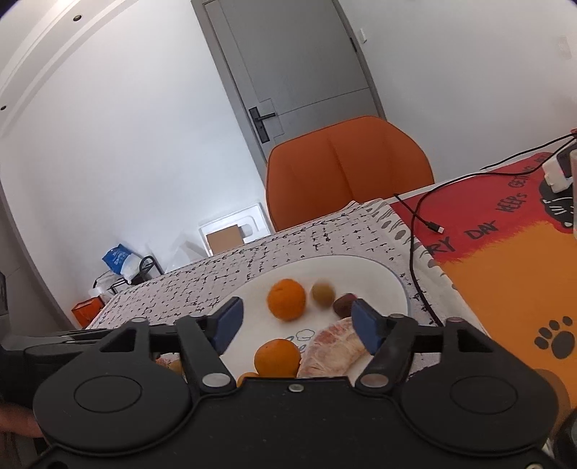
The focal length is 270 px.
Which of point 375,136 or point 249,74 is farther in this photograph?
point 249,74

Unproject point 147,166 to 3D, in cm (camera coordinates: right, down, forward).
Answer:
(-102.9, -49.6, 161.3)

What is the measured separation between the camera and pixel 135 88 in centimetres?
139.4

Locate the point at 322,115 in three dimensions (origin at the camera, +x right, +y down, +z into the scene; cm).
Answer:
(15.8, -75.1, 153.5)

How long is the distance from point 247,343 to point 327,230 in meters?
0.24

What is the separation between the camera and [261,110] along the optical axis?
4.950 feet

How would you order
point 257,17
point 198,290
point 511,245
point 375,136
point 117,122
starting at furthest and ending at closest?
point 117,122
point 257,17
point 375,136
point 198,290
point 511,245

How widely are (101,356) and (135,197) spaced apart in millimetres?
2007

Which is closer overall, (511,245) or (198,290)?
(511,245)

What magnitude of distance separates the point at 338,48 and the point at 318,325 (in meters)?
1.70

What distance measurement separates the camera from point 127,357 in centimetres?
5.7

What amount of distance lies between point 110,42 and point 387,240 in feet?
7.40

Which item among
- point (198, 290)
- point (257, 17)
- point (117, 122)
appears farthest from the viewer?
point (117, 122)

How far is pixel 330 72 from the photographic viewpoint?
1429 mm

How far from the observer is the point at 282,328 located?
26.5 centimetres

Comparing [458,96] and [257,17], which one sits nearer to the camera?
[458,96]

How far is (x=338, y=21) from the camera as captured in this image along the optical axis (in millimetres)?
1285

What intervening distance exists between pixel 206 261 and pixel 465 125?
960mm

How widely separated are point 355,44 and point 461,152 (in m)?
1.02

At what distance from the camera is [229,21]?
125.8cm

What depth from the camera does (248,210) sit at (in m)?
1.74

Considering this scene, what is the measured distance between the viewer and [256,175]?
1.67 metres

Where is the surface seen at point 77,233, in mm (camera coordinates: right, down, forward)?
(-1886, -43, 1755)
